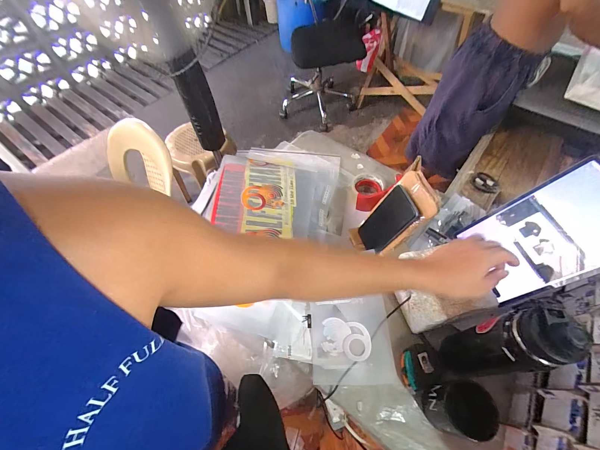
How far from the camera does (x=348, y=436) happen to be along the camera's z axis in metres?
1.141

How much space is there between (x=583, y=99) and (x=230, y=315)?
1.145m

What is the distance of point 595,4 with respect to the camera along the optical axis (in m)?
0.585

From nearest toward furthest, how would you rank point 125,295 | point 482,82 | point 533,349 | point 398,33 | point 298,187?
point 125,295, point 533,349, point 298,187, point 482,82, point 398,33

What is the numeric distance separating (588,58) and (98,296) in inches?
51.28

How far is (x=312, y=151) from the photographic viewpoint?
2.964 ft

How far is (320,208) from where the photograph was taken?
0.734m

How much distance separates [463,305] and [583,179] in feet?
0.979

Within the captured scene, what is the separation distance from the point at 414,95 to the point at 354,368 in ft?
7.555

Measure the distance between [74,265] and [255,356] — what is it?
0.753m

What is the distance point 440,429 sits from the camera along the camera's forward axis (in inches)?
19.34

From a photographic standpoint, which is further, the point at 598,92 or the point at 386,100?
the point at 386,100

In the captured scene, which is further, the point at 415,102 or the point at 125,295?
the point at 415,102

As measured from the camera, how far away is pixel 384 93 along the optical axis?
7.633 ft

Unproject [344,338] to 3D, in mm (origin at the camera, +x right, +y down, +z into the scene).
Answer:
(93, 237, 556)

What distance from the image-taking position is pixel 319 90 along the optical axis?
93.25 inches

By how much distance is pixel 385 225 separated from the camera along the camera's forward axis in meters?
0.582

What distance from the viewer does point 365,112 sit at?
8.259 ft

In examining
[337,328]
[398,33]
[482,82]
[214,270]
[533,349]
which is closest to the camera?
[214,270]

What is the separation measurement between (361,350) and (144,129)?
0.890m

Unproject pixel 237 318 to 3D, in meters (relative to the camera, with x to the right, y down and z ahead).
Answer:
(-0.133, 0.198, 0.568)

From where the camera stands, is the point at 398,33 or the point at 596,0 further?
the point at 398,33

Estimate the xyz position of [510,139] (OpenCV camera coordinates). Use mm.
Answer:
(767, -311, 977)
